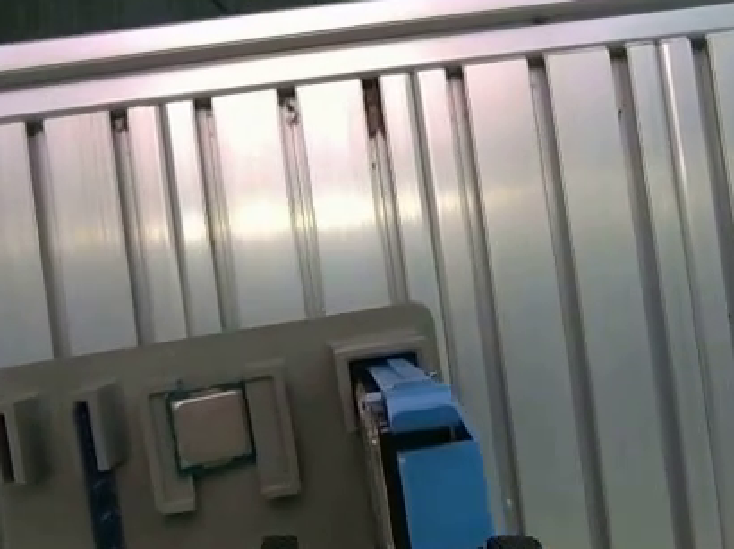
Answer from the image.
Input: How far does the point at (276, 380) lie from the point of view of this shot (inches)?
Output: Approximately 12.4 in.
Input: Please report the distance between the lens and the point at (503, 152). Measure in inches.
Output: Estimated at 13.4 in.
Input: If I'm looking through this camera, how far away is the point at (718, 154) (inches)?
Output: That's 13.7 in.
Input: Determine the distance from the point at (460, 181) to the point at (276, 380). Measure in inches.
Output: roughly 5.0 in
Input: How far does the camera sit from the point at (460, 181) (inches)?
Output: Estimated at 13.4 in.
